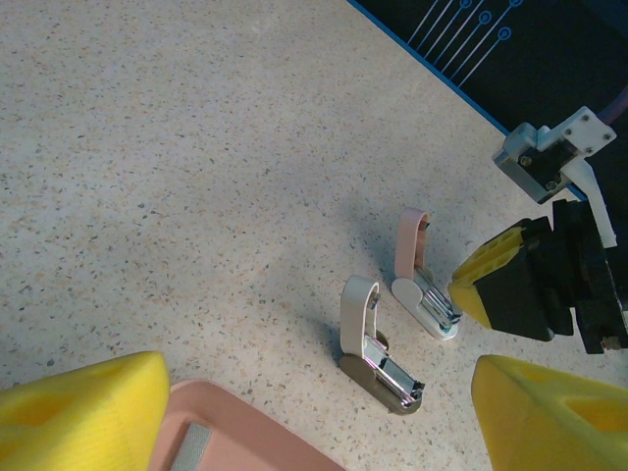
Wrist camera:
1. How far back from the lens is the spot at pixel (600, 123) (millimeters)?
roughly 188 millimeters
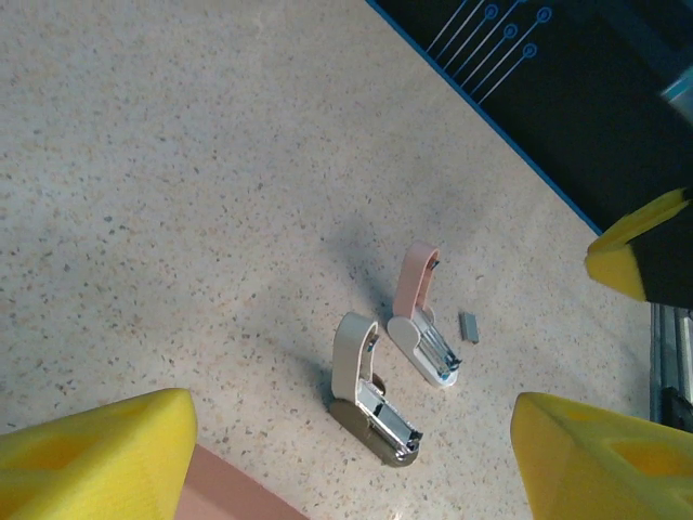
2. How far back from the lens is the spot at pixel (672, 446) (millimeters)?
roughly 67 millimeters
